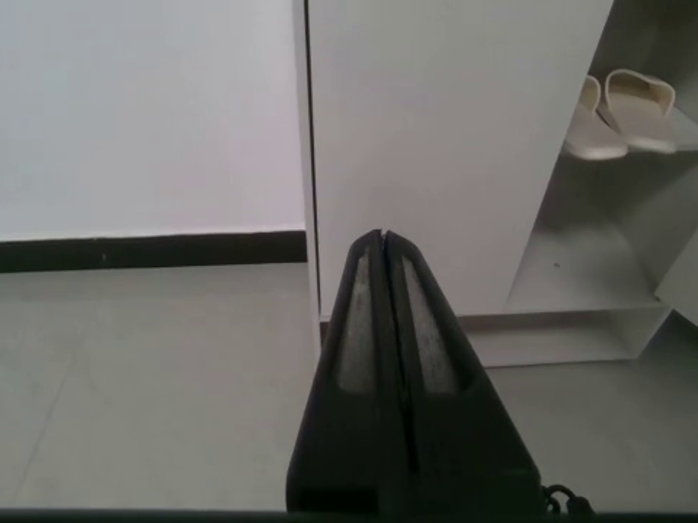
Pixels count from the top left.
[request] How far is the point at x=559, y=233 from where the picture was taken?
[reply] about 33.9 inches
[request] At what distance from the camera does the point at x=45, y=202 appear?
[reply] about 34.9 inches
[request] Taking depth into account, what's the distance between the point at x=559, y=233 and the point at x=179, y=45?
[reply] about 27.7 inches
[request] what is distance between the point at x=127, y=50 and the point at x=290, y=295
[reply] about 19.7 inches
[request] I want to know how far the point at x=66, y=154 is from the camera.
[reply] about 32.5 inches
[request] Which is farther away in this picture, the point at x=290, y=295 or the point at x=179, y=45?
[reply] the point at x=290, y=295
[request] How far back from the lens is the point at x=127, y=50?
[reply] about 28.4 inches
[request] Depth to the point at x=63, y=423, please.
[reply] about 30.0 inches
